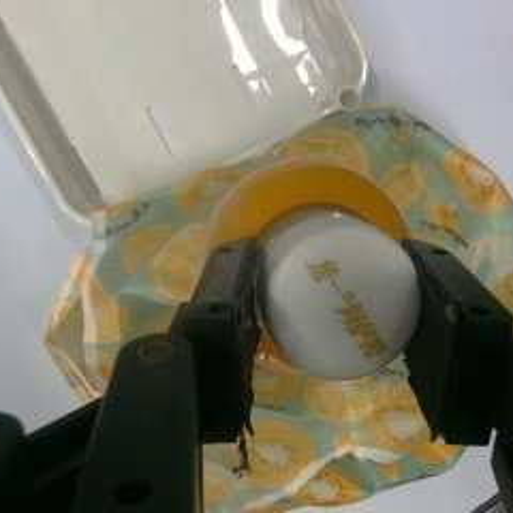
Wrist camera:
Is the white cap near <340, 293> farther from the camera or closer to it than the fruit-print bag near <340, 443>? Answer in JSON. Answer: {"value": "closer"}
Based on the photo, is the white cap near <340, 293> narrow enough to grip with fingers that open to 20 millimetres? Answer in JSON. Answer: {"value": false}
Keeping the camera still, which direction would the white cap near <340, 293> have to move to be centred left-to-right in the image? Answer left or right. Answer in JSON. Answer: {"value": "left"}
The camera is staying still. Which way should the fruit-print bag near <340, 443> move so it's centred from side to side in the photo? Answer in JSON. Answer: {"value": "left"}
